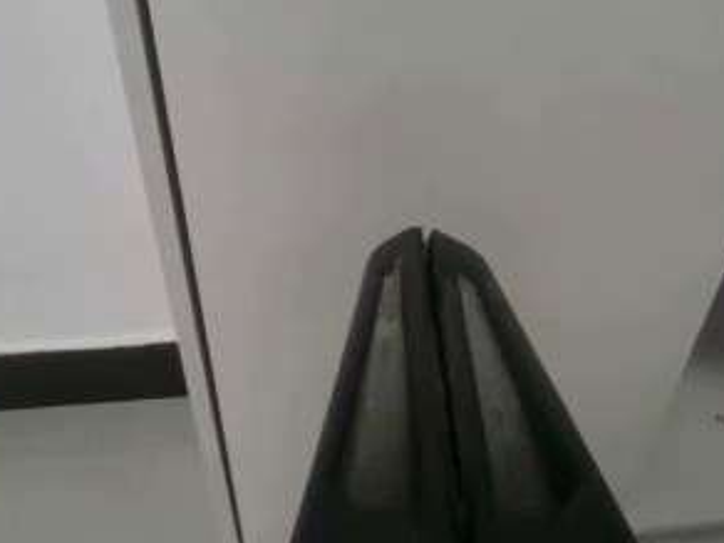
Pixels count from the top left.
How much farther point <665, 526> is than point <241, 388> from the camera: 20.1 centimeters.
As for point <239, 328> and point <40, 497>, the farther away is point <40, 497>.
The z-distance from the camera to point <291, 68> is 29.7 centimeters.
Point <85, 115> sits 66.3 centimeters from the camera.
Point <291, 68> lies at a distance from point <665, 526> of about 49.0 centimeters.
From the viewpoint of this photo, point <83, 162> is 69.2 centimeters away.
